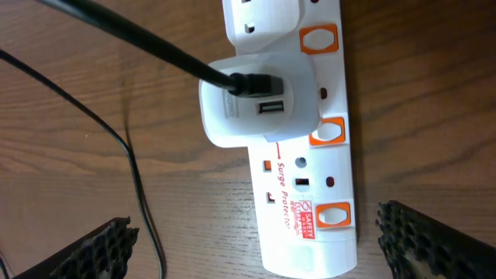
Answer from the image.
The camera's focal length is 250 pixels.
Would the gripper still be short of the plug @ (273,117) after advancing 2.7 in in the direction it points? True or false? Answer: False
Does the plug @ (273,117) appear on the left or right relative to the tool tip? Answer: Going by the photo, right.
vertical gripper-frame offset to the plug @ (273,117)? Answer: It's 1 in up.
